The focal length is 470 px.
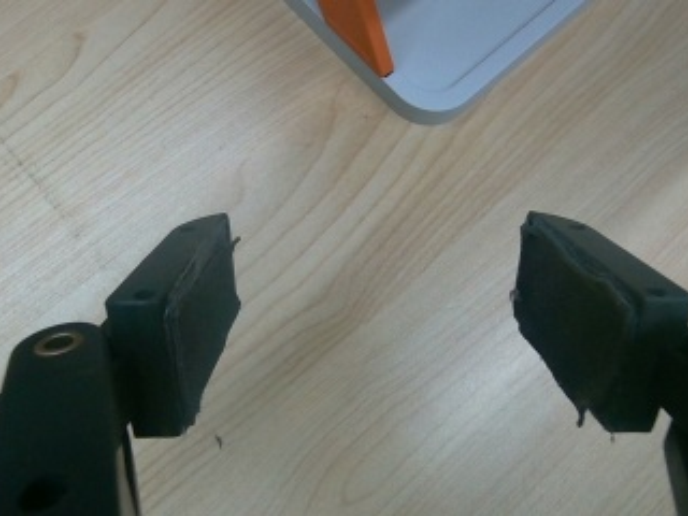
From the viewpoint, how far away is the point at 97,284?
186 mm

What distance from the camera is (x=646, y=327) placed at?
0.073m

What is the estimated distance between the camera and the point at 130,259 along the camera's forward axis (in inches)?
7.46

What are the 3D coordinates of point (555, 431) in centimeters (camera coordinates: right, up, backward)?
(8.4, -6.9, -18.4)

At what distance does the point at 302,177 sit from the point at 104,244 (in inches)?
3.37

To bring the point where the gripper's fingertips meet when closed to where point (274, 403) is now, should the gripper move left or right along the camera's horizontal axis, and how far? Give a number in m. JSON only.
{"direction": "left", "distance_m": 0.032}

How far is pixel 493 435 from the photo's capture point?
18.2 cm

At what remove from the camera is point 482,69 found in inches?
8.24

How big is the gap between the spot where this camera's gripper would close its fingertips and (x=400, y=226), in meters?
0.094

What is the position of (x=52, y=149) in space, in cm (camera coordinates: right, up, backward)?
(-12.4, 4.6, -19.8)

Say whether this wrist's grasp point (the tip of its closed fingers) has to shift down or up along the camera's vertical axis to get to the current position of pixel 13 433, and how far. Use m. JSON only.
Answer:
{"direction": "down", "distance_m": 0.026}

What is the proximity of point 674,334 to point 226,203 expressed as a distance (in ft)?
0.538

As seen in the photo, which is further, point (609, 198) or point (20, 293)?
point (609, 198)

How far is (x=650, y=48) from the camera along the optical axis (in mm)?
225

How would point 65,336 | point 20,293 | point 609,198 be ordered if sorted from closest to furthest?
point 65,336 → point 20,293 → point 609,198

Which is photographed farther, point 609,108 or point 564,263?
point 609,108

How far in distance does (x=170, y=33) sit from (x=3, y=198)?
0.335 feet

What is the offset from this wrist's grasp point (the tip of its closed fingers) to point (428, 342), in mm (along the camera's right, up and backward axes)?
(29, -39, -81)

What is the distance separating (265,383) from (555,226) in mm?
125

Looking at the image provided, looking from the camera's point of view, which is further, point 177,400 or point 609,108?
point 609,108

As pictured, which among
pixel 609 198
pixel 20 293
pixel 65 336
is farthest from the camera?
pixel 609 198

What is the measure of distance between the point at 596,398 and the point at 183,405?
0.235 ft

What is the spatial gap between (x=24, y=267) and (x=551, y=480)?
0.224m

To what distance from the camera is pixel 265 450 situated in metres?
0.177

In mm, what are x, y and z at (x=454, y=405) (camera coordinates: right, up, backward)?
(44, -58, -184)

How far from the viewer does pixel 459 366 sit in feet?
0.614

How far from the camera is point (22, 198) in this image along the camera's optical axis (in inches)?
7.58
